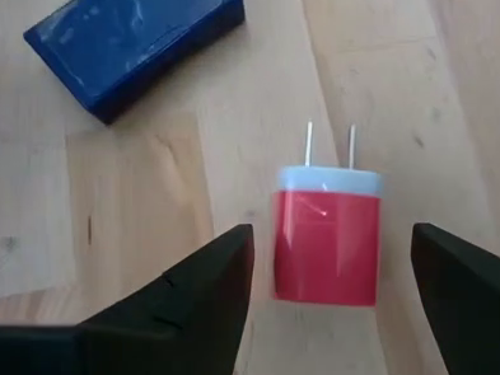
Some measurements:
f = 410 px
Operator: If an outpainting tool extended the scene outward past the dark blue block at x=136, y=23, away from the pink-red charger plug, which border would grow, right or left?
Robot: left
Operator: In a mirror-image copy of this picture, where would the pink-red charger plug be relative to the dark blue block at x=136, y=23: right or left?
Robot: left
